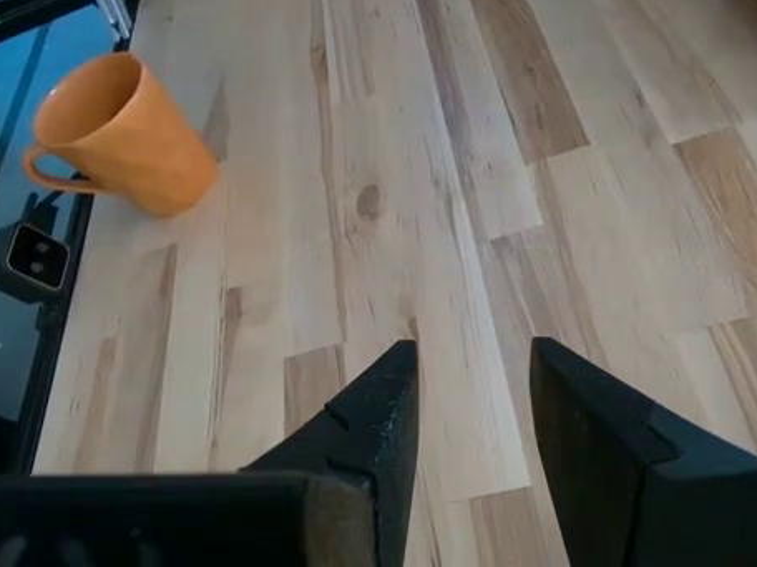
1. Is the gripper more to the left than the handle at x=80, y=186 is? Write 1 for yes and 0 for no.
0
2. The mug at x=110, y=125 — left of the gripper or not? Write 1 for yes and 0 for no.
1
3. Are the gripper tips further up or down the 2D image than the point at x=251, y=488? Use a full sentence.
The gripper tips are further up in the 2D image.
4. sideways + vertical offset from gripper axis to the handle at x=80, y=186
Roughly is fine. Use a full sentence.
The sideways and vertical offset from the gripper's axis to the handle at x=80, y=186 is 11 in to the left and 1 in down.
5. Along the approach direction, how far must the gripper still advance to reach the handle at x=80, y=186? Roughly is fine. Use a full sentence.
In the pointing direction, the distance still to close between the jaws and the handle at x=80, y=186 is 12 in.
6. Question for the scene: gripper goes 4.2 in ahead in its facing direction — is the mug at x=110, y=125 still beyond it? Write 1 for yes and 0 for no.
1
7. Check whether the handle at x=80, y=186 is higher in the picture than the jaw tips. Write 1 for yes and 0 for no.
1.
